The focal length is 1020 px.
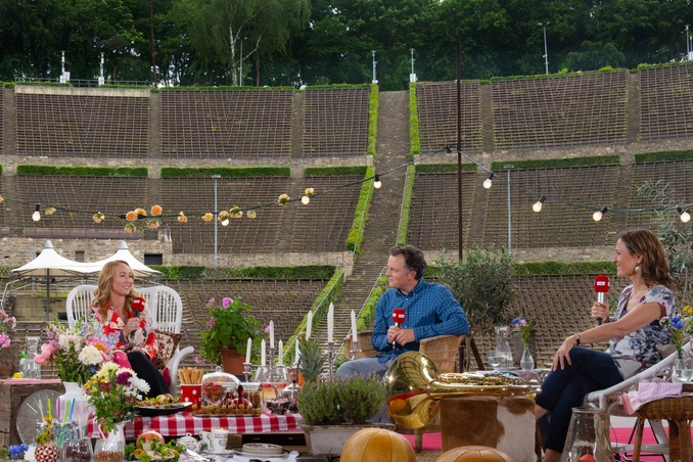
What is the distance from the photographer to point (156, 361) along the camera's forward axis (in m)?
7.63

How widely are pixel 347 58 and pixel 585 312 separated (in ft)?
95.8

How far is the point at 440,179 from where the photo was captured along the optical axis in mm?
36060

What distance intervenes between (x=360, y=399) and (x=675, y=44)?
45.8 meters

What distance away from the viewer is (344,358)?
10.7 m

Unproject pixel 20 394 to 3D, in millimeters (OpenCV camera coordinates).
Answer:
(-2424, 1217, 7372)

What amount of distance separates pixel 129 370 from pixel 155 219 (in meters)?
27.8

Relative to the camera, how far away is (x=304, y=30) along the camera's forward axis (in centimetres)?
5190

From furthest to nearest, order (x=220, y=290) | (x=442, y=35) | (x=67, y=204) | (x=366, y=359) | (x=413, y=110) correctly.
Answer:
1. (x=442, y=35)
2. (x=413, y=110)
3. (x=67, y=204)
4. (x=220, y=290)
5. (x=366, y=359)

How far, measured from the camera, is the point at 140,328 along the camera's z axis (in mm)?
7311

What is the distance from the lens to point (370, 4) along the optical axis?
52.0 metres

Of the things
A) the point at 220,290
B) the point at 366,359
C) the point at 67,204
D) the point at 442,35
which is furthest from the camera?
the point at 442,35

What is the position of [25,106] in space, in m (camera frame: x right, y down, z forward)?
(-12.16, -4.72, 37.60)

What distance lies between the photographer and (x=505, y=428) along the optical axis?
277 inches

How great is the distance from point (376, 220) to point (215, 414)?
2841 cm

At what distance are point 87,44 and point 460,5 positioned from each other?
18.6 metres

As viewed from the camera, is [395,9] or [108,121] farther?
[395,9]

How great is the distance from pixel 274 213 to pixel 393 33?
20.3 m

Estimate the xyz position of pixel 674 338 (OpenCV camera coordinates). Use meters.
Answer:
(1.84, 0.61, 5.93)

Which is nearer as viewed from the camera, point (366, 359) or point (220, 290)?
point (366, 359)

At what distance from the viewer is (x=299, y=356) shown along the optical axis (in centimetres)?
807

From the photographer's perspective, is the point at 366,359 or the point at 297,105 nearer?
the point at 366,359

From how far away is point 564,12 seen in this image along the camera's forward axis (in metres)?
50.5
